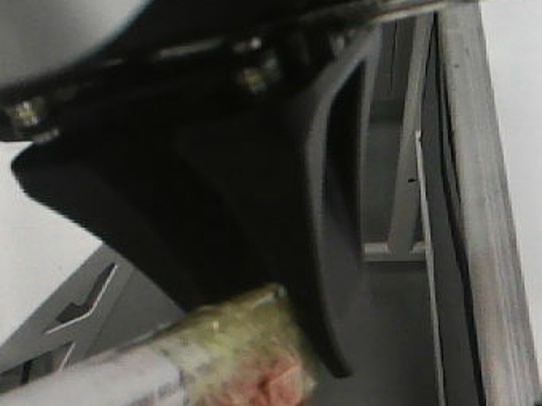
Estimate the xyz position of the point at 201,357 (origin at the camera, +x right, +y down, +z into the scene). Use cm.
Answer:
(-1.1, 2.6, 13.1)

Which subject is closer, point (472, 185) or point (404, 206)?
point (472, 185)

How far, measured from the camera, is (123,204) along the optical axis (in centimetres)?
14.2

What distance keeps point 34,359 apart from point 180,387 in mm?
411

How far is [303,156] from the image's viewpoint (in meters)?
0.125

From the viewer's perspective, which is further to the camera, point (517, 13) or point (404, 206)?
point (404, 206)

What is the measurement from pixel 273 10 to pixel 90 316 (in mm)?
419

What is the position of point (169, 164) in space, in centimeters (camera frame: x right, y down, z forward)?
(-1.8, -0.7, 14.3)

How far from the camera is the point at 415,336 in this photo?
3.896 feet

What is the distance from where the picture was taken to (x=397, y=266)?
1.245m

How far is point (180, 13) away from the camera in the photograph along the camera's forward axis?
0.400 ft

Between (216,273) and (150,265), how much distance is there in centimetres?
1.3

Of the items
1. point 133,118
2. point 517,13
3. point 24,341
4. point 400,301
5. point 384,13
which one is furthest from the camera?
point 400,301

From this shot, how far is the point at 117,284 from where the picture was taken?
19.74 inches

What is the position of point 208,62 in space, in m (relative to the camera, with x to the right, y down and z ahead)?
(-0.010, -0.022, 0.125)

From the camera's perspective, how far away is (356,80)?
0.503 ft

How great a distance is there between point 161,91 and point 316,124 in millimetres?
25

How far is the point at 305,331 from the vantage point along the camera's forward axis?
6.14 inches

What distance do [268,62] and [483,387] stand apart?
0.190 meters

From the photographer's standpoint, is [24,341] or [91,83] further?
[24,341]

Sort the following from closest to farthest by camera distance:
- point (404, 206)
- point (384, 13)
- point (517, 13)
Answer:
point (384, 13), point (517, 13), point (404, 206)

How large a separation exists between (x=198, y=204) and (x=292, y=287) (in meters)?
0.024

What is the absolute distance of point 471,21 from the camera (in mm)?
347
